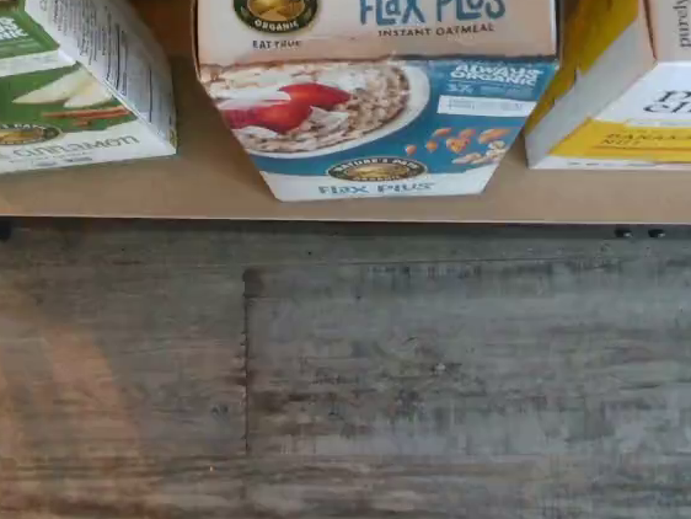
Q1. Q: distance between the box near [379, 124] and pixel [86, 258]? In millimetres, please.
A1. 307

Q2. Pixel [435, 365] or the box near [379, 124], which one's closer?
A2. box near [379, 124]

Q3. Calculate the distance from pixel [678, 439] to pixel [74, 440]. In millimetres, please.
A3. 418

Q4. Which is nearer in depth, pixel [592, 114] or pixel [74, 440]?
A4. pixel [592, 114]

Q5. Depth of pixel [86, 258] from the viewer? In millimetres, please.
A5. 537

